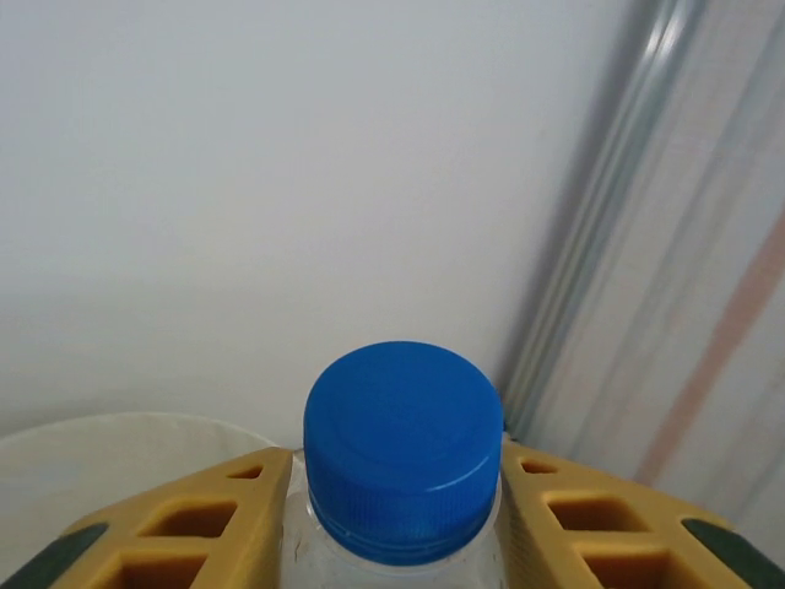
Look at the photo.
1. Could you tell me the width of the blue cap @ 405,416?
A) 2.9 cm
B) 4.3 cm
A
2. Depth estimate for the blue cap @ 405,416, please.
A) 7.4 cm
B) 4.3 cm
A
